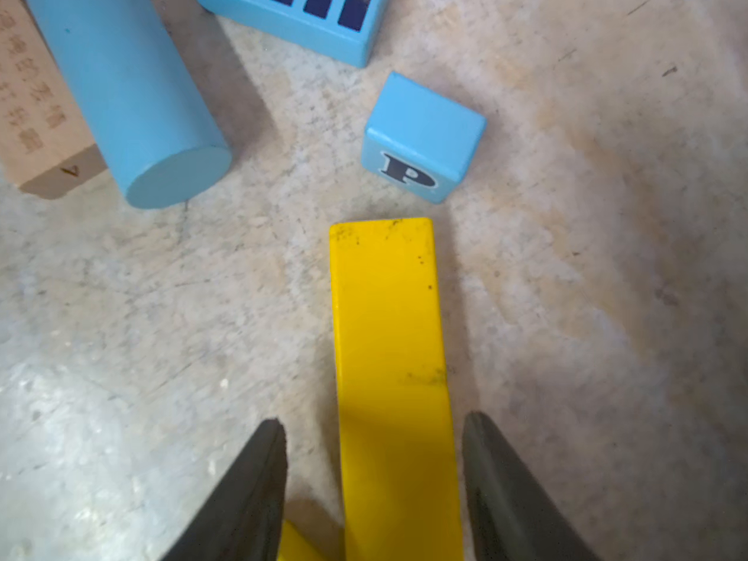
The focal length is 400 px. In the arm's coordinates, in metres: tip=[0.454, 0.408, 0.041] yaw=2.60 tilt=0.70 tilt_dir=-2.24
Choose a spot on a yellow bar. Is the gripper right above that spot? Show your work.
Yellow bar: at (395, 423)
Going straight down, the gripper lands at: (369, 439)
Offset right in the image ≈ 0.007 m
Offset up in the image ≈ 0.004 m
Image right, in the arm's axes = (cos(yaw), sin(yaw)) = (cos(2.60), sin(2.60)) = (-0.857, 0.516)
Image up, in the arm's axes = (-sin(yaw), cos(yaw)) = (-0.516, -0.857)
Move = offset right × image right + offset up × image up = 0.007 × (-0.857, 0.516) + 0.004 × (-0.516, -0.857) = (-0.008, 0.000) m
Target = tip + move = (0.454, 0.408) + (-0.008, 0.000) = (0.446, 0.408) m
Distance to move = √((-0.008)² + 0.000²) = 0.008 m
Lined up (within 0.02 m)? 0.008 < 0.02, so yes
